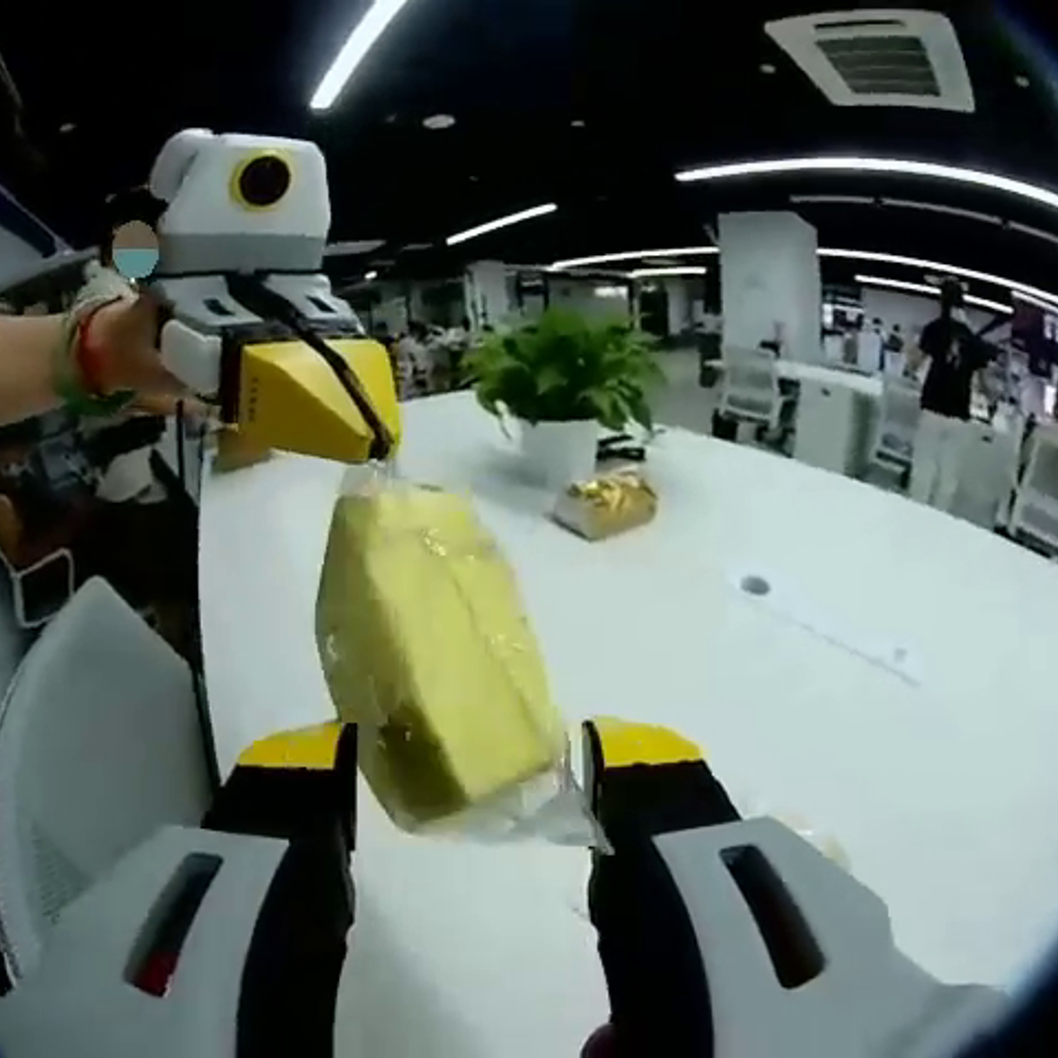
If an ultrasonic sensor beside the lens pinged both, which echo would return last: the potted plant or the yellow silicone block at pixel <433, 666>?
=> The potted plant.
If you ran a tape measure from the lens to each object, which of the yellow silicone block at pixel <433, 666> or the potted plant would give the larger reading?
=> The potted plant.
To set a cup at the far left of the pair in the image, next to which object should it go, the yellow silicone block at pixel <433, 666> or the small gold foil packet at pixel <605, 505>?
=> The yellow silicone block.
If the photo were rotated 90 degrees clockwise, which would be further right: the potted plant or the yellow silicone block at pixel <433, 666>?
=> The potted plant.
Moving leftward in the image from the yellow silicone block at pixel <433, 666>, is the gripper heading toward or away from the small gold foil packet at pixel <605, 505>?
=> Away from.
